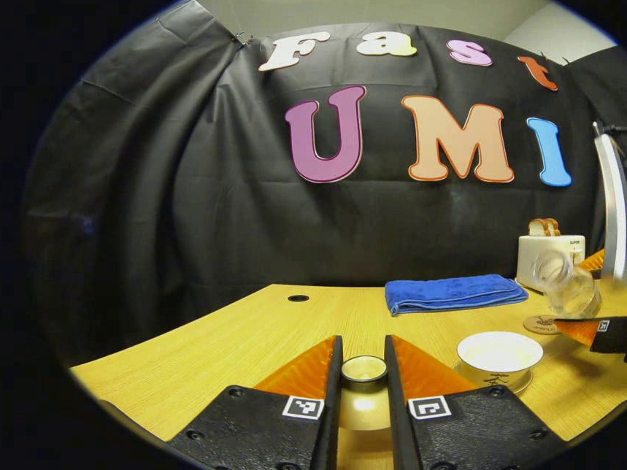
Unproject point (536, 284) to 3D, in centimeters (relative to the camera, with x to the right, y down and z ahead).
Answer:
(52.3, 14.0, 35.5)

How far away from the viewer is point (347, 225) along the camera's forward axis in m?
0.65

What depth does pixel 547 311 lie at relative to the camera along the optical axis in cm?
24.9

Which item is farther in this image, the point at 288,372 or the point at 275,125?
the point at 275,125

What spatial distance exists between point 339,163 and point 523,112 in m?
0.69

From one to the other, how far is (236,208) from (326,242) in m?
0.29

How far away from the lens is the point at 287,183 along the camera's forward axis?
686mm

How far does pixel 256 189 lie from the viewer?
687 millimetres

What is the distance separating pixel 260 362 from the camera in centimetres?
25.6

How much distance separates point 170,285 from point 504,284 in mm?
858

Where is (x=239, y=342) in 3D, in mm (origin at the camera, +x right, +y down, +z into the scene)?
(-121, 183, 312)

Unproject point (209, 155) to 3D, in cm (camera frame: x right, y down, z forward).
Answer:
(-32.0, -26.2, 61.4)

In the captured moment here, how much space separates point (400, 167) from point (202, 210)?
0.57 metres

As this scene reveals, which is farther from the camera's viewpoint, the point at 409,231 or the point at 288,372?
the point at 409,231

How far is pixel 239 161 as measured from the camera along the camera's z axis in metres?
0.67

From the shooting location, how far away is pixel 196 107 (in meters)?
0.56

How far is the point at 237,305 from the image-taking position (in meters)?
0.50

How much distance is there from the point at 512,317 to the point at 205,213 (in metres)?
0.77

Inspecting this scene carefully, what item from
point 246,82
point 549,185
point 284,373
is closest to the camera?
point 284,373

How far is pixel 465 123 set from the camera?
0.52m

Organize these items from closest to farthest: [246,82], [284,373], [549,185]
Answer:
[284,373], [549,185], [246,82]

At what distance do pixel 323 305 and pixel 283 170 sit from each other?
45.4 cm

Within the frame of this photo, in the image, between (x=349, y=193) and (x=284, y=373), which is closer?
(x=284, y=373)
